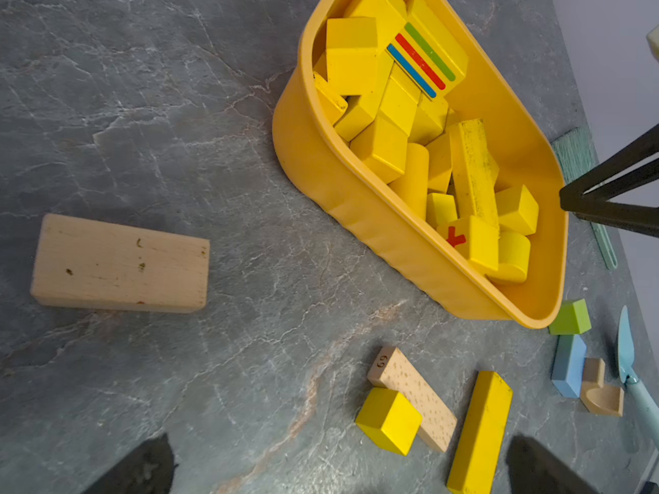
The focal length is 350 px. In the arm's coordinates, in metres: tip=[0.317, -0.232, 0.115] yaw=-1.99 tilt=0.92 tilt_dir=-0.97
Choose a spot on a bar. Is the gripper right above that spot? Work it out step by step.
Bar: pixel (479, 440)
Where the gripper would land: (220, 418)
Offset right in the picture ≈ 0.189 m
Offset up in the picture ≈ -0.026 m
Picture right, in the arm's axes = (cos(yaw), sin(yaw)) = (cos(-1.99), sin(-1.99)) = (-0.407, -0.913)
Picture up, in the arm's axes = (-sin(yaw), cos(yaw)) = (0.913, -0.407)
Move = offset right × picture right + offset up × picture up = 0.189 × (-0.407, -0.913) + (-0.026) × (0.913, -0.407) = (-0.101, -0.162) m
Target = tip + move = (0.317, -0.232) + (-0.101, -0.162) = (0.216, -0.394) m
Distance to move = √((-0.101)² + (-0.162)²) = 0.191 m
Lined up (within 0.02 m)? 0.191 ≥ 0.02, so no
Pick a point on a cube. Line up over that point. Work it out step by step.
Cube: pixel (390, 426)
Where the gripper would land: (220, 418)
Offset right in the picture ≈ 0.092 m
Offset up in the picture ≈ -0.008 m
Picture right, in the arm's axes = (cos(yaw), sin(yaw)) = (cos(-1.99), sin(-1.99)) = (-0.407, -0.913)
Picture up, in the arm's axes = (-sin(yaw), cos(yaw)) = (0.913, -0.407)
Move = offset right × picture right + offset up × picture up = 0.092 × (-0.407, -0.913) + (-0.008) × (0.913, -0.407) = (-0.045, -0.081) m
Target = tip + move = (0.317, -0.232) + (-0.045, -0.081) = (0.272, -0.313) m
Distance to move = √((-0.045)² + (-0.081)²) = 0.093 m
Lined up already (within 0.02 m)? 0.093 ≥ 0.02, so no
